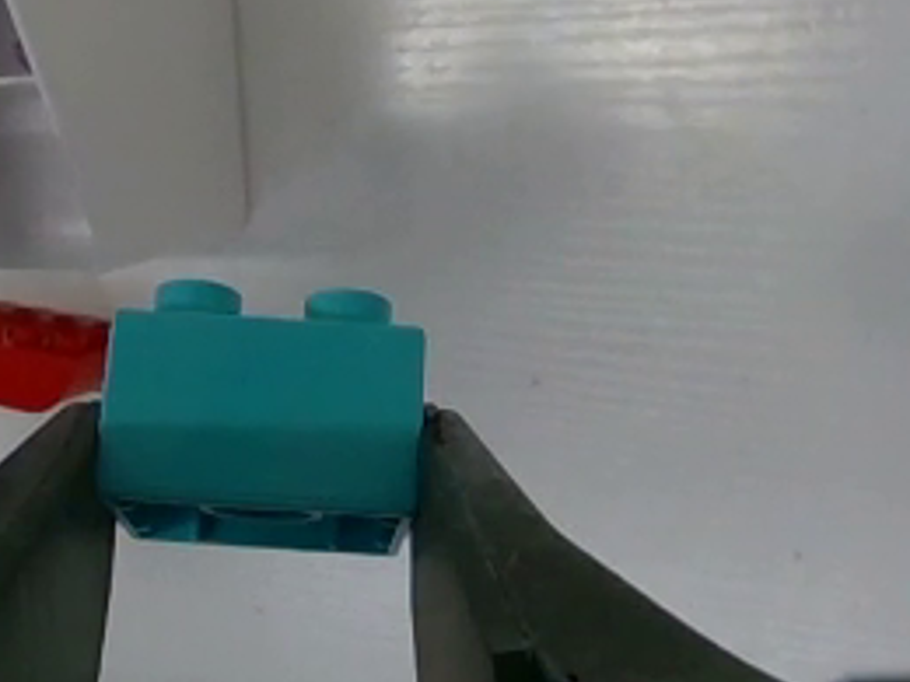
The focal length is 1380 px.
Which side of the image is free of the teal lego near x=260, y=414, right or left?

right

Should a person facing the camera turn left to look at the teal lego near x=260, y=414?

no

